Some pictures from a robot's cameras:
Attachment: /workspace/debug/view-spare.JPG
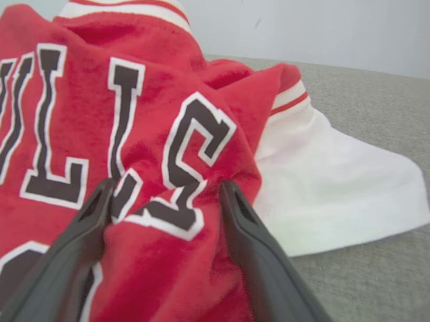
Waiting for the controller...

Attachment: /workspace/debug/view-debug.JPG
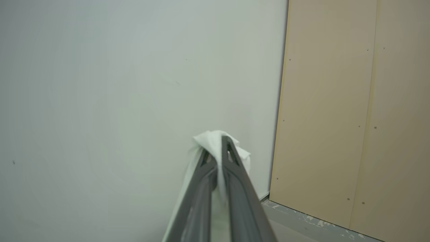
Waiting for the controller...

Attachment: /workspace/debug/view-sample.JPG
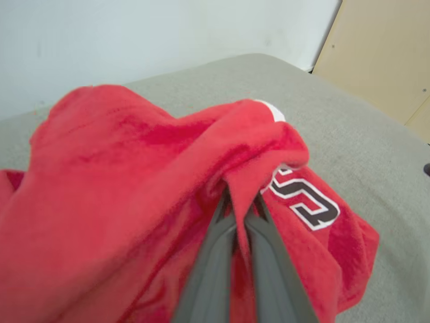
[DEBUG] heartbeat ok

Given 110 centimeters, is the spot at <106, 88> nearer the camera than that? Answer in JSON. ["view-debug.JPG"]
{"estimate": true}
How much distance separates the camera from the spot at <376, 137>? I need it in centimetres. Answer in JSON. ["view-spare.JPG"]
{"estimate_cm": 18.8}
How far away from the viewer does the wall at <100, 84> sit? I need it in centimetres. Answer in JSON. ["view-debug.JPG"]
{"estimate_cm": 45.7}
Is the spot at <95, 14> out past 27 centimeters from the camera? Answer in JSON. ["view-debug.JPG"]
{"estimate": true}
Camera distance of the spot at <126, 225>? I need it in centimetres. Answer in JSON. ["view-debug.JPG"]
{"estimate_cm": 53.6}
